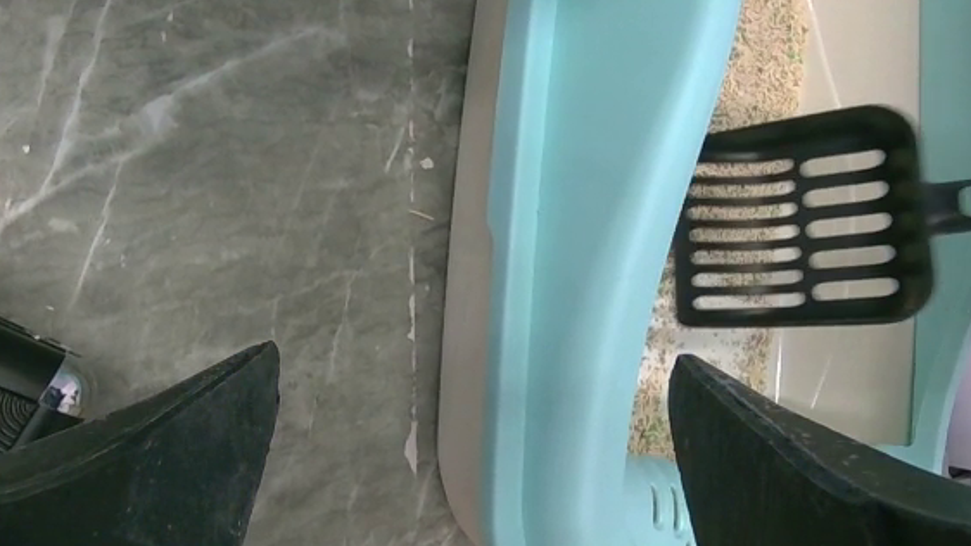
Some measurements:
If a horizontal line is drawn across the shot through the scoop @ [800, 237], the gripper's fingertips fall below it.
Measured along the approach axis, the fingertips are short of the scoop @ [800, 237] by 143mm.
